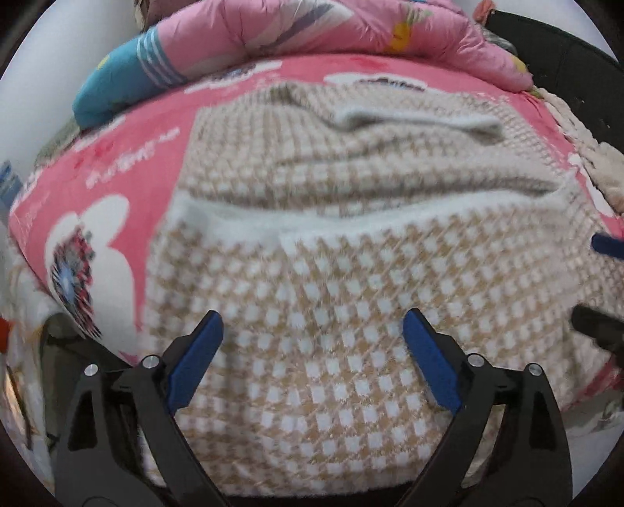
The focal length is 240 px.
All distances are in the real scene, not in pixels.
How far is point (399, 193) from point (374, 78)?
14.28 inches

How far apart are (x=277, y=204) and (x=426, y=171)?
0.327 feet

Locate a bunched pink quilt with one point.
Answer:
(312, 27)

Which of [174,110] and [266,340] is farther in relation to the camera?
[174,110]

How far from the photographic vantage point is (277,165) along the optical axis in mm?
159

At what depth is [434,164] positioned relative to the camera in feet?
0.464

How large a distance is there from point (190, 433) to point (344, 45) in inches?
31.20

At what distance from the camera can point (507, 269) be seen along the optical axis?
0.342 feet

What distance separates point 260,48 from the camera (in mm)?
505

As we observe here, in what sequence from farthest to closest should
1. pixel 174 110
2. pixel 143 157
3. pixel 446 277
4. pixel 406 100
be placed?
1. pixel 174 110
2. pixel 143 157
3. pixel 406 100
4. pixel 446 277

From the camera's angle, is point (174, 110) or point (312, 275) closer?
point (312, 275)

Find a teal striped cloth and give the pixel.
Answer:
(120, 78)

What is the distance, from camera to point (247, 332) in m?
0.118

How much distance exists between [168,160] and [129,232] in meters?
0.102

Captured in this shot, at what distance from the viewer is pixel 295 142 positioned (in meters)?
0.175

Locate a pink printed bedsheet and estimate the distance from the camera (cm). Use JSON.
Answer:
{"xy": [129, 164], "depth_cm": 23.9}

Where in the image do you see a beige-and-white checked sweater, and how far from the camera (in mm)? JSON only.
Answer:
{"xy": [332, 273], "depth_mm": 124}

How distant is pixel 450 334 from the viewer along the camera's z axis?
0.099m

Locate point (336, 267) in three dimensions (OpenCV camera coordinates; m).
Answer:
(0.012, 0.010, 0.125)

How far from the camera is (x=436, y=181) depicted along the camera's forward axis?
0.447ft

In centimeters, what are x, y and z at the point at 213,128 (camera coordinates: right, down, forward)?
(-9.8, -11.7, 19.8)
